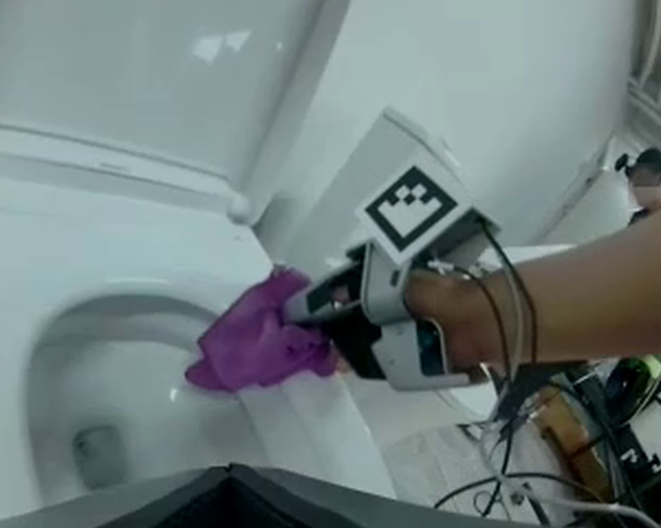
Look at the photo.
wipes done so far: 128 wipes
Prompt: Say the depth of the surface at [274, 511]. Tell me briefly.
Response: Close to 7.3 cm.

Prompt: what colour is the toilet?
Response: the toilet is white.

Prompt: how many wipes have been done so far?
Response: 128 wipes have been done so far.

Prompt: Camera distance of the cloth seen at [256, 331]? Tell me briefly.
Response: About 31.3 cm.

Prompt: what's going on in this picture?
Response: someone's hand is working a gripper device that holds a purple cloth against the rim of a white toilet, with cables and some clutter off to the right.

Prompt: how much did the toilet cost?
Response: i can't tell what the toilet cost from a photo.

